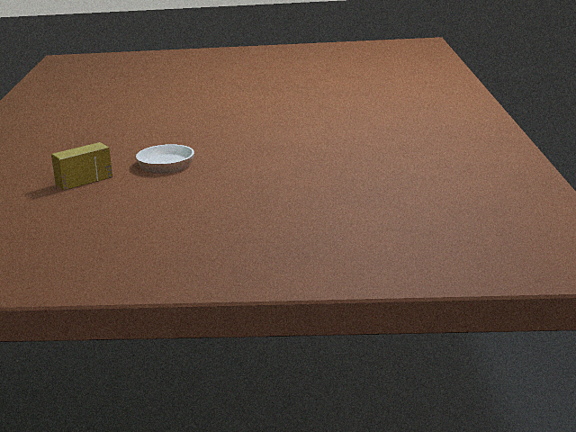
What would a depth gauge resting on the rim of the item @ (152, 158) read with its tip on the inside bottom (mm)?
Around 9 mm.
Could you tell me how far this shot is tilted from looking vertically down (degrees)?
Around 66°.
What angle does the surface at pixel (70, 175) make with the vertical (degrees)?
Around 0°.
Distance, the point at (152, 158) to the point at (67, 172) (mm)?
Around 105 mm.
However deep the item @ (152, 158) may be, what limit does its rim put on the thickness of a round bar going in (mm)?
Around 57 mm.
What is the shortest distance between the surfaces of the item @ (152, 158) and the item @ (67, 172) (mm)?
Around 31 mm.
